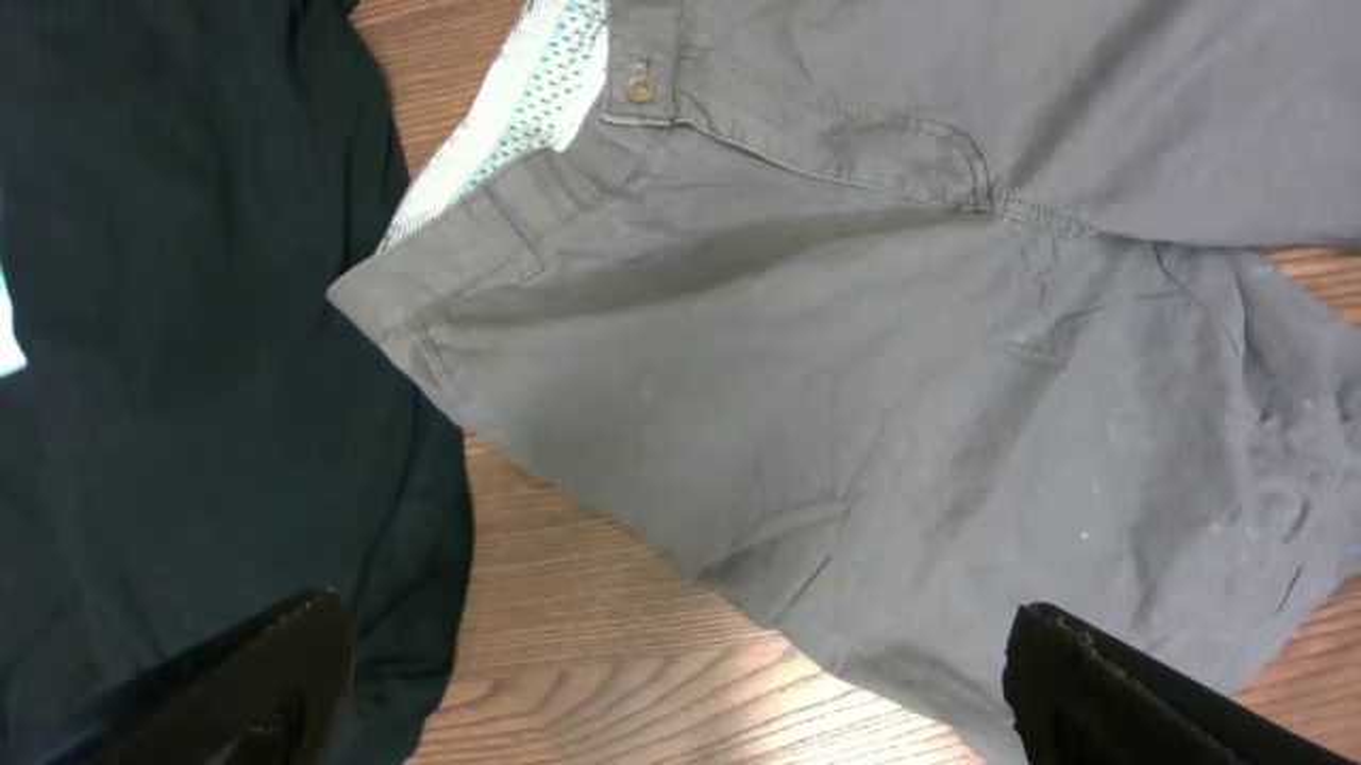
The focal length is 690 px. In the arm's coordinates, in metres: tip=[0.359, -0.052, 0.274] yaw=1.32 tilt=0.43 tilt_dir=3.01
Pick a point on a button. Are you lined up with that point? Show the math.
Button: pixel (641, 86)
Going straight down, the gripper lands at: (710, 430)
Error right in the image ~ -0.039 m
Error up in the image ~ 0.185 m
Image right, in the arm's axes = (cos(yaw), sin(yaw)) = (cos(1.32), sin(1.32)) = (0.248, 0.969)
Image up, in the arm's axes = (-sin(yaw), cos(yaw)) = (-0.969, 0.248)
Move = error right * image right + error up * image up = -0.039 * (0.248, 0.969) + 0.185 * (-0.969, 0.248) = (-0.189, 0.008) m
New position = tip + move = (0.359, -0.052) + (-0.189, 0.008) = (0.170, -0.044) m
Length of the move = sqrt((-0.189)**2 + 0.008**2) = 0.189 m
Lined up (within 0.02 m)? 0.189 >= 0.02, so no
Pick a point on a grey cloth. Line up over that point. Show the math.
Grey cloth: pixel (872, 319)
Going straight down, the gripper lands at: (710, 430)
Error right in the image ~ 0.087 m
Error up in the image ~ 0.060 m
Image right, in the arm's axes = (cos(yaw), sin(yaw)) = (cos(1.32), sin(1.32)) = (0.248, 0.969)
Image up, in the arm's axes = (-sin(yaw), cos(yaw)) = (-0.969, 0.248)
Move = error right * image right + error up * image up = 0.087 * (0.248, 0.969) + 0.060 * (-0.969, 0.248) = (-0.037, 0.099) m
New position = tip + move = (0.359, -0.052) + (-0.037, 0.099) = (0.322, 0.047) m
Length of the move = sqrt((-0.037)**2 + 0.099**2) = 0.106 m
Already lined up (within 0.02 m)? 0.106 >= 0.02, so no
